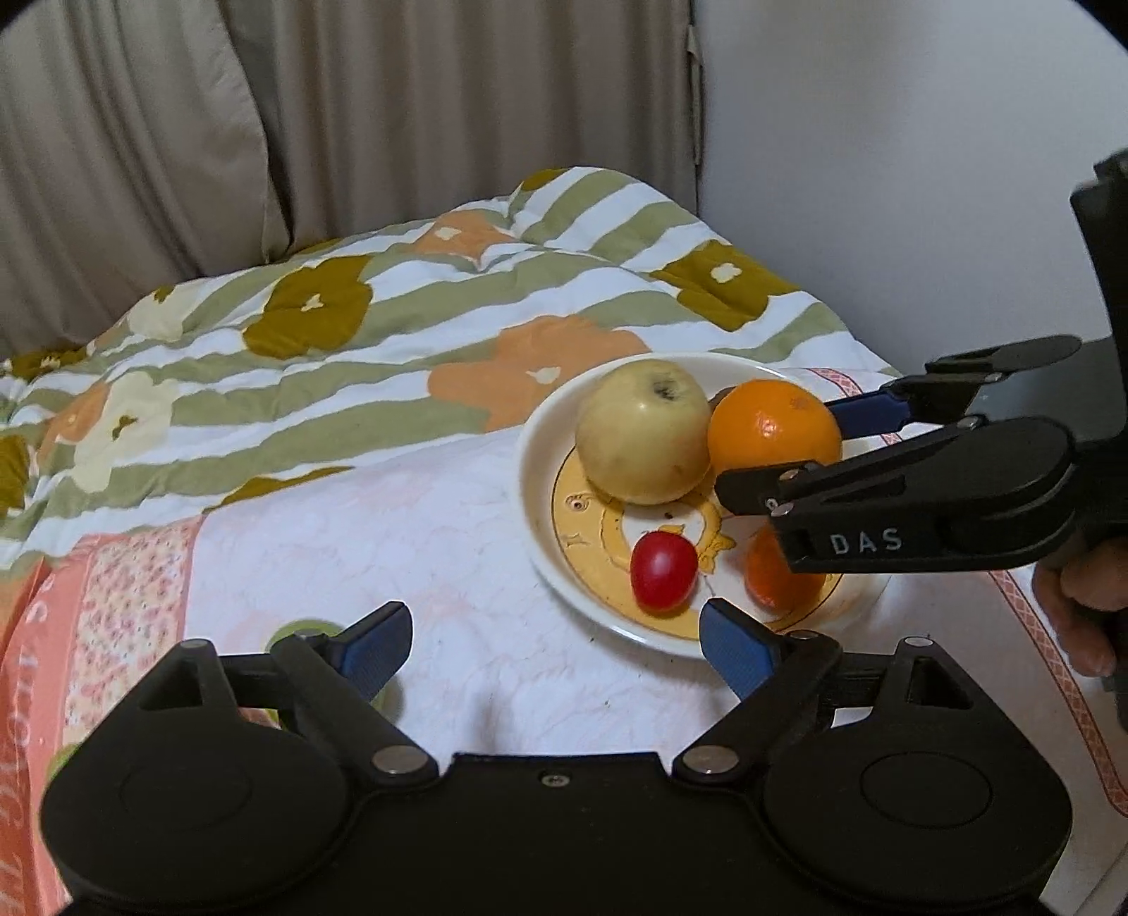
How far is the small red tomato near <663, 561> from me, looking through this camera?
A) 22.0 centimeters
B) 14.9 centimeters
A
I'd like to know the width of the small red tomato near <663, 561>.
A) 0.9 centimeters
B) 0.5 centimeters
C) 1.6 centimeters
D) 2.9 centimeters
D
